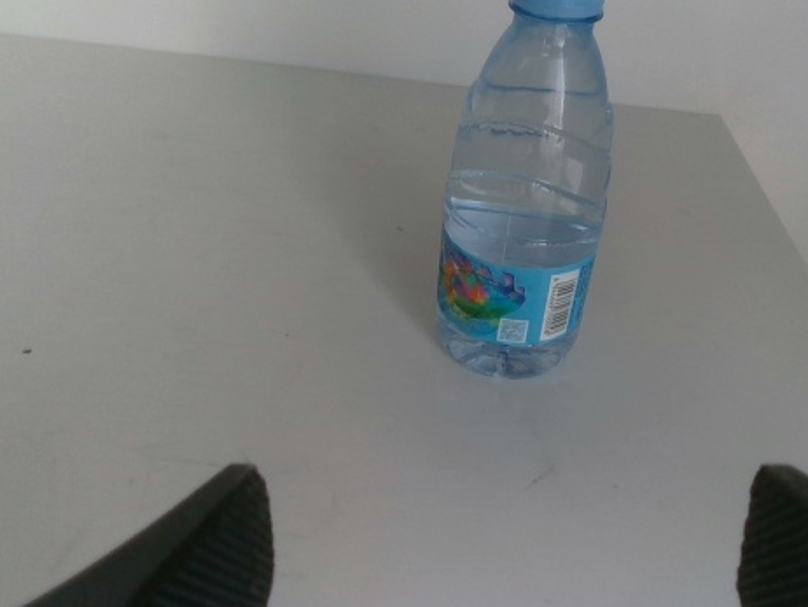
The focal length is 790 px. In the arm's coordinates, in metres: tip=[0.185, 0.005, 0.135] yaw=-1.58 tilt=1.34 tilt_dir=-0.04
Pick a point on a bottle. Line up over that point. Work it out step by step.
Bottle: pixel (530, 160)
Where the gripper would land: below the picture
Gap right in the picture ≈ 0.017 m
Gap up in the picture ≈ 0.186 m
Picture right, in the arm's axes = (cos(yaw), sin(yaw)) = (cos(-1.58), sin(-1.58)) = (-0.009, -1.000)
Picture up, in the arm's axes = (-sin(yaw), cos(yaw)) = (1.000, -0.009)
Move = gap right * picture right + gap up * picture up = 0.017 * (-0.009, -1.000) + 0.186 * (1.000, -0.009) = (0.186, -0.019) m
New position = tip + move = (0.185, 0.005) + (0.186, -0.019) = (0.371, -0.014) m
Distance to move = sqrt(0.186^2 + (-0.019)^2) = 0.187 m
Already lined up (within 0.02 m)? 0.187 >= 0.02, so no
